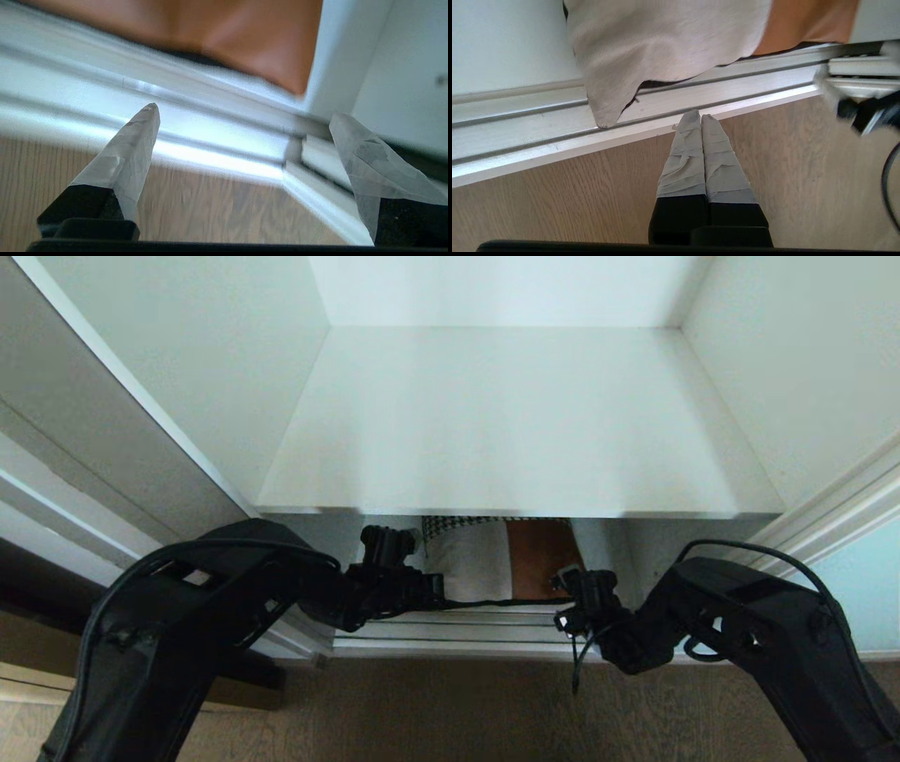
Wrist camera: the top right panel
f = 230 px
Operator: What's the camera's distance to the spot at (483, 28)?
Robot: 0.24m.
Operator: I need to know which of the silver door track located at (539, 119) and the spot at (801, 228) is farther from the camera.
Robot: It's the spot at (801, 228).
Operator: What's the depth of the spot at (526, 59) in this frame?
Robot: Roughly 0.26m.
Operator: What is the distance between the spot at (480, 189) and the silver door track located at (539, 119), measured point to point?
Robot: Around 0.15m, point to point.
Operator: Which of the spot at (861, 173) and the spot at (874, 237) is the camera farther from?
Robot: The farther one is the spot at (874, 237).
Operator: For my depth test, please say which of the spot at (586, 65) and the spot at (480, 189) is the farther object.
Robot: It's the spot at (480, 189).
